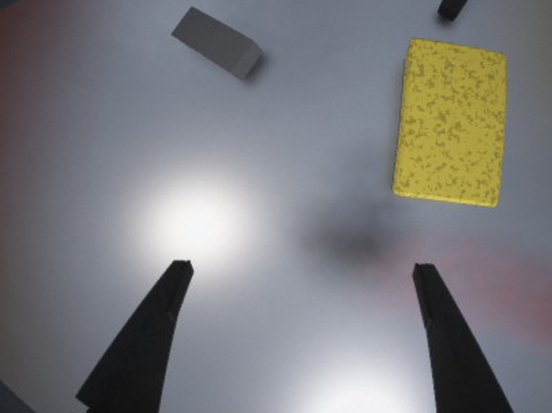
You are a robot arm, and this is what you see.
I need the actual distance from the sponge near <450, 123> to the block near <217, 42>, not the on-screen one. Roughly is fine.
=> Roughly 0.17 metres.
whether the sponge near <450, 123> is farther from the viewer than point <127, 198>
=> No.
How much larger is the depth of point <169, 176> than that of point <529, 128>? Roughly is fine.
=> 0.08 metres farther.
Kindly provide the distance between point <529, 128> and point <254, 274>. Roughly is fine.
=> That's roughly 0.23 metres.
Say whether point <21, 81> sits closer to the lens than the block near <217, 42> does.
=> No.
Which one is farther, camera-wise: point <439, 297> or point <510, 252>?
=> Point <510, 252> sits farther back.
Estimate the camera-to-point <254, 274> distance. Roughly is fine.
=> Point <254, 274> sits about 0.25 metres away.
